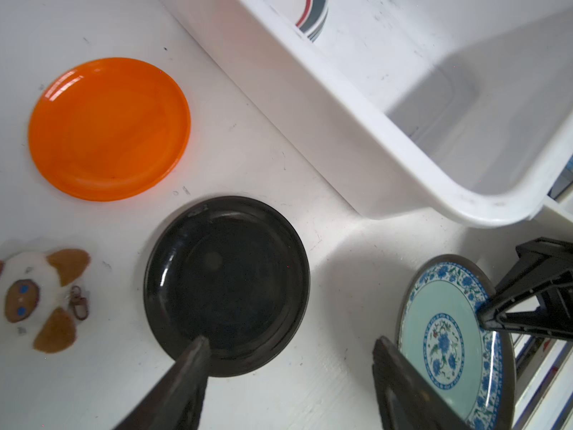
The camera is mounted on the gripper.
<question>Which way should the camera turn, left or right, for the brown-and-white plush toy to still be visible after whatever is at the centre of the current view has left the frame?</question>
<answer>left</answer>
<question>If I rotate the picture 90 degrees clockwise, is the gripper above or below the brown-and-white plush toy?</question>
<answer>below</answer>
